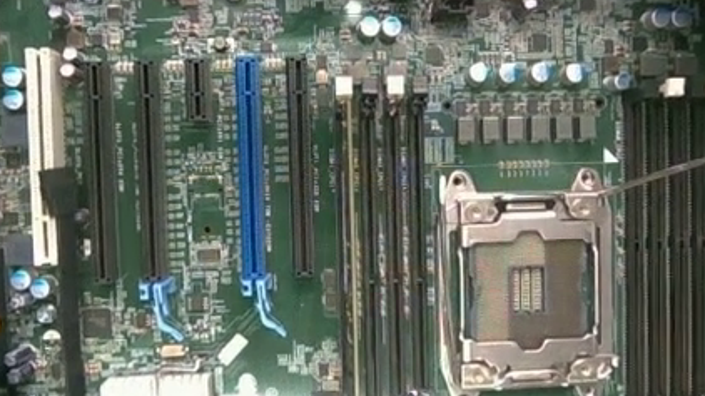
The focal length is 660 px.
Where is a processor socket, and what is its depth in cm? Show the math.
Position in the image: (527, 264)
Edges: (522, 193), (529, 389)
Span in pixels = √((529 - 522)² + (389 - 193)²) = 196 px
Real span ≈ 8.3 cm
Depth = focal length · real span / span in pixels = 660 · 8.3 / 196 = 27.9 cm
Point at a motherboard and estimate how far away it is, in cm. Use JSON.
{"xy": [351, 164], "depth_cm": 27.4}
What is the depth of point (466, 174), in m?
0.28
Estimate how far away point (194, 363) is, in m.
0.27
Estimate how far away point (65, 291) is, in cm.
26.2
